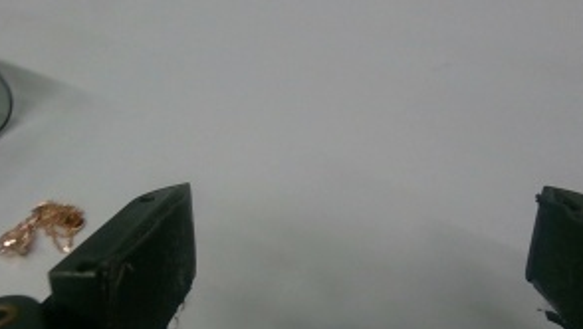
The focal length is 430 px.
What's the z-distance of point <56, 213> from the camera?
[1] 6.4 inches
[2] 12.5 inches
[3] 4.5 inches
[4] 8.9 inches
[1] 6.4 inches
Quick one: point <506, 42> or point <46, 268>, which is farther out from the camera?
[1] point <46, 268>
[2] point <506, 42>
[2] point <506, 42>
How far is point <56, 213> to point <433, 46>?
[1] 1.8 inches
[2] 2.9 inches
[3] 7.3 inches
[4] 4.6 inches
[3] 7.3 inches
Need depth of point <433, 46> from the camera.
[1] 24.9 inches
[2] 17.5 inches
[3] 8.6 inches
[4] 12.3 inches
[3] 8.6 inches
Pick the farther one: point <66, 195> or point <411, 66>.
[1] point <411, 66>
[2] point <66, 195>
[1] point <411, 66>
What's the depth to point <502, 115>?
[1] 7.2 inches
[2] 2.5 inches
[3] 4.2 inches
[1] 7.2 inches
How far apart are point <66, 195> and point <411, 66> in real space, point to point?
[1] 6.3 inches
[2] 2.9 inches
[1] 6.3 inches
